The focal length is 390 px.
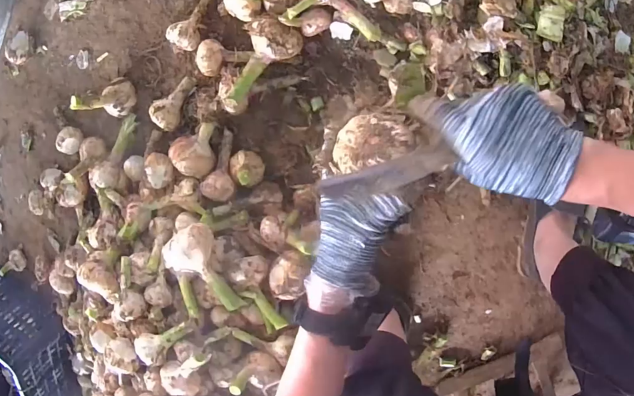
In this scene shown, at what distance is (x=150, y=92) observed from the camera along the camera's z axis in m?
0.55

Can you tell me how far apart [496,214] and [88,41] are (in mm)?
721

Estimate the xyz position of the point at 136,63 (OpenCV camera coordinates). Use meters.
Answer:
(-0.290, -0.206, 0.535)

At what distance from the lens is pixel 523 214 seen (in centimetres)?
51.3

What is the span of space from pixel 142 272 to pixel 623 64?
0.73 meters

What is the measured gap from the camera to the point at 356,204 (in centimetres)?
30.5

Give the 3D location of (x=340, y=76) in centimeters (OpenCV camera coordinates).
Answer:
(2.9, -16.1, 49.3)

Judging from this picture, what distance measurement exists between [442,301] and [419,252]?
9.7cm

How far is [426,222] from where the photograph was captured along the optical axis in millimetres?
532

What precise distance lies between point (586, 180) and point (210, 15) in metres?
0.51

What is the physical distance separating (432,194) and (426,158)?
0.26 metres

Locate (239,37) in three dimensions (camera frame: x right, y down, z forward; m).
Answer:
(-0.113, -0.222, 0.501)

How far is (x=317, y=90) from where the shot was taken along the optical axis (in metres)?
0.50

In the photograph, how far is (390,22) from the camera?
1.481 ft

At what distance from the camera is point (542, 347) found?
1.804ft

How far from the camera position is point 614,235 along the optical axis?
268 mm

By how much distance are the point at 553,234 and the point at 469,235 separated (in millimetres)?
138

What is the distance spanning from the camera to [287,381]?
33.7 centimetres
